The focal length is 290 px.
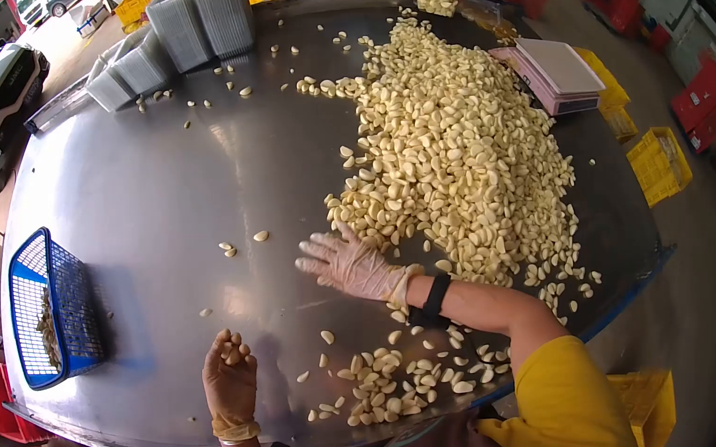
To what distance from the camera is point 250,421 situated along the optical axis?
302mm

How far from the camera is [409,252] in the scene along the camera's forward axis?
1.779 ft

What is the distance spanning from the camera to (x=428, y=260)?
539 millimetres

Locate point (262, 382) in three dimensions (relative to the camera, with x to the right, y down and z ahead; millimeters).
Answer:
(-197, 335, 512)

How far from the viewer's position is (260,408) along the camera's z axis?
505 mm

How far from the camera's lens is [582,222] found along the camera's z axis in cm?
75.9

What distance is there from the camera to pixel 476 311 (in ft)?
1.204

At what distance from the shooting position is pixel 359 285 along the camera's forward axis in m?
0.464

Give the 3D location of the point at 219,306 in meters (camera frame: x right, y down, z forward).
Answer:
(-0.598, 0.361, 1.110)

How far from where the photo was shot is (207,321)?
100.4 centimetres

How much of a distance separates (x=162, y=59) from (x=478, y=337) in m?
1.068

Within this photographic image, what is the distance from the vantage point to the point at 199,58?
0.647 m

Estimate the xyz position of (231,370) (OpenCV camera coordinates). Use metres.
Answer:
(-0.183, 0.216, 0.351)

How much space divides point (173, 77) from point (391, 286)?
2.827 ft
